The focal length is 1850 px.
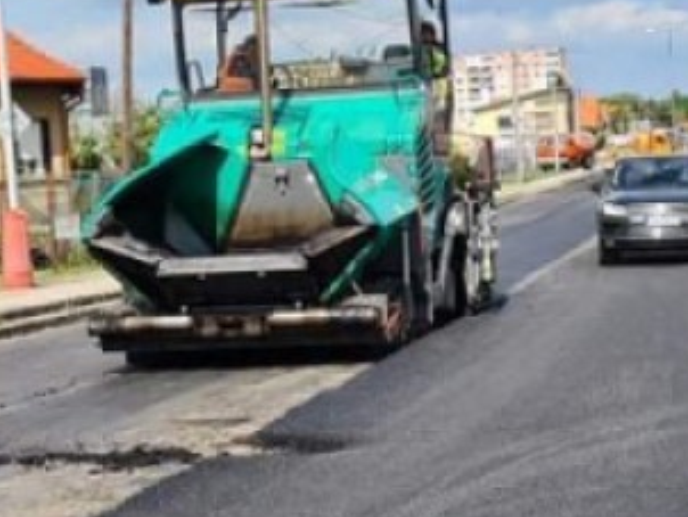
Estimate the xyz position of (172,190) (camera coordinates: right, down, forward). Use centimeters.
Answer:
(-141, -56, 1515)

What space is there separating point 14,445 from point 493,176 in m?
10.6

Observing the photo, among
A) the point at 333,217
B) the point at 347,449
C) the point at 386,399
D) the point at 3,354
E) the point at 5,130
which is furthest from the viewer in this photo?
the point at 5,130

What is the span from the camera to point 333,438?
1094cm

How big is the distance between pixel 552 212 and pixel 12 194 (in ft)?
87.9

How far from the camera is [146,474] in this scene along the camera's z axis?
990 cm

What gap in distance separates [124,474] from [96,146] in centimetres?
4342

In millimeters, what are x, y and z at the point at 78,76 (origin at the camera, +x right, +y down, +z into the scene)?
(-6291, -4322, 43669)

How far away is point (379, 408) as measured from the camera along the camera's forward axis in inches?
478

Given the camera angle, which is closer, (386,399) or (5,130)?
(386,399)

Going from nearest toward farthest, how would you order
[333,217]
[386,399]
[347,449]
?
[347,449]
[386,399]
[333,217]

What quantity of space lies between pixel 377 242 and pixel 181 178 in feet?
5.63

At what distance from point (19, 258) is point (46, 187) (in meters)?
10.9

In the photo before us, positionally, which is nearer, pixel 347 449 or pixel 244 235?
pixel 347 449

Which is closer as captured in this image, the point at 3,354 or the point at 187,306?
the point at 187,306

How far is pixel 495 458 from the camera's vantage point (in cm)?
996

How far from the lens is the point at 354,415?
1186cm

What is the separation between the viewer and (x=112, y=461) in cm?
1042

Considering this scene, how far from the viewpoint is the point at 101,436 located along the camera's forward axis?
11481 millimetres

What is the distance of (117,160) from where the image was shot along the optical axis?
49.4m

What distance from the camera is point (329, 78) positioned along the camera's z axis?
16195 mm

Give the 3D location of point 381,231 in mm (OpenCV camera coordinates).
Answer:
(296, -216, 14624)

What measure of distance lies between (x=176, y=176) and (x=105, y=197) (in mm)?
599
